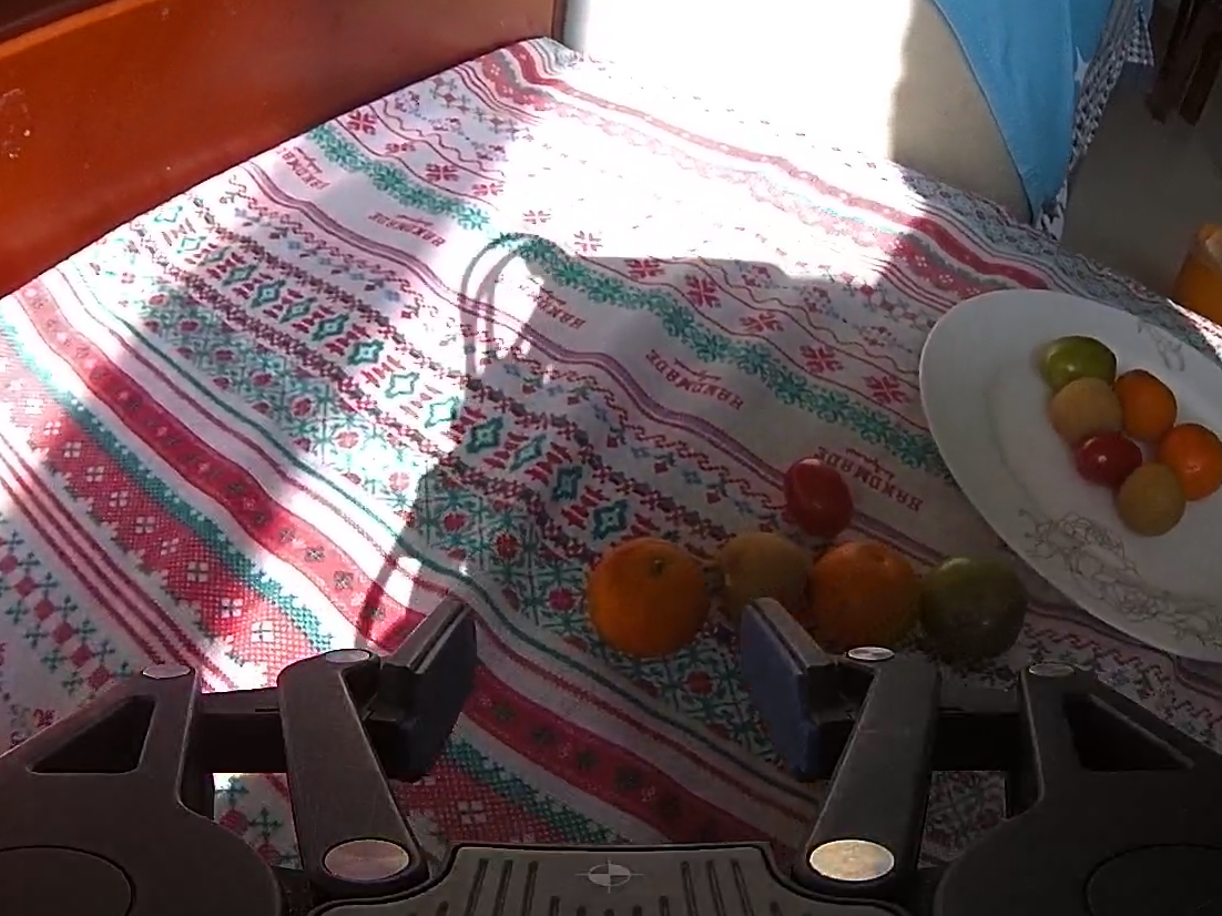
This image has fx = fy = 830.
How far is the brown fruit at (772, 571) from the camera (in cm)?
22.4
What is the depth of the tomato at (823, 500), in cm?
26.5
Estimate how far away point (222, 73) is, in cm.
31.0
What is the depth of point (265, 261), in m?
0.30
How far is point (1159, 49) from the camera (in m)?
2.12
